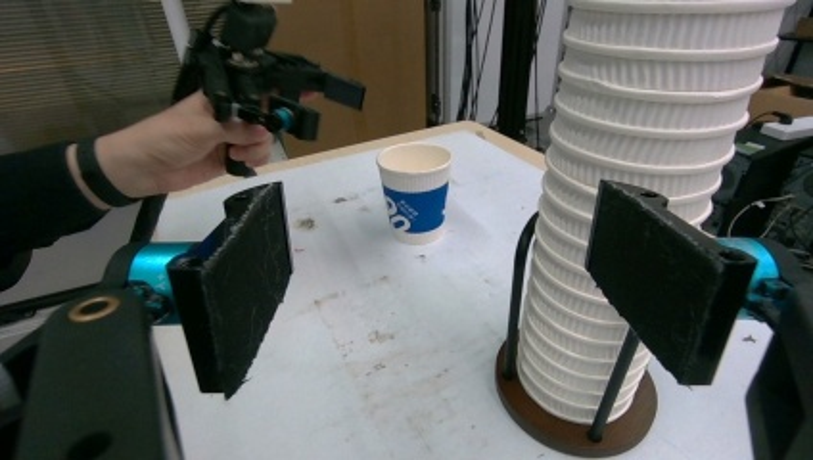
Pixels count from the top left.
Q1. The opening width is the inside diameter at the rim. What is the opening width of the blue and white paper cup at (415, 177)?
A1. Around 7 centimeters.

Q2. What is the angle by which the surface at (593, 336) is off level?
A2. Around 88°.

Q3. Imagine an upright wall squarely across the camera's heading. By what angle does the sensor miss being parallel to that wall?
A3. Around 33°.

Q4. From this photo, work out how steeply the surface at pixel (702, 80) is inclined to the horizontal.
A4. Around 90°.

